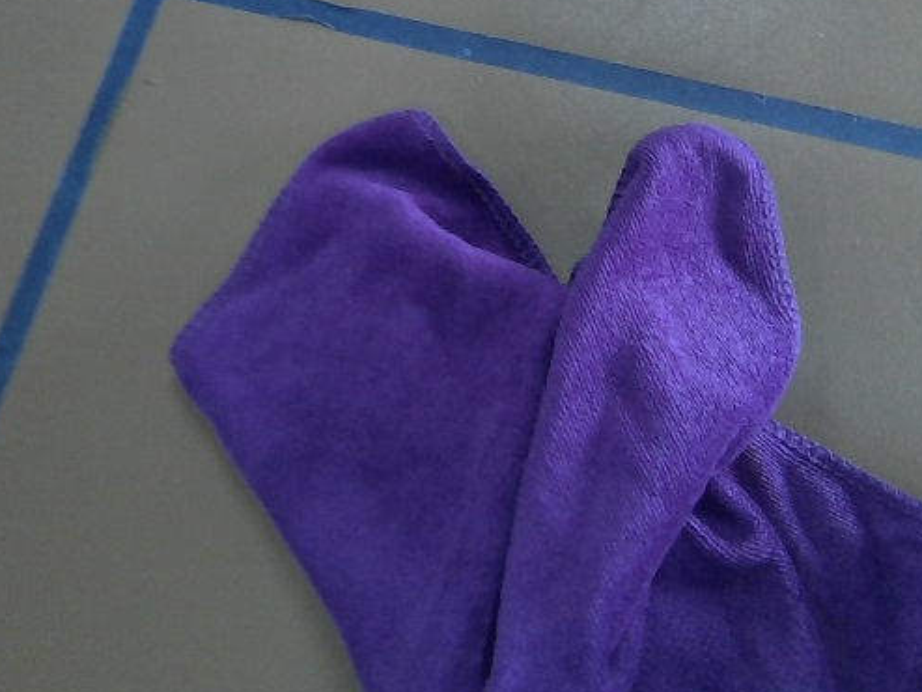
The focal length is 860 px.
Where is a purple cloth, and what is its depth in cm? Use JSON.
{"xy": [538, 493], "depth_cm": 21.6}
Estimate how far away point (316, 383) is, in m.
0.258
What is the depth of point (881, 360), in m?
0.260
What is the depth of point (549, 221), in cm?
27.5
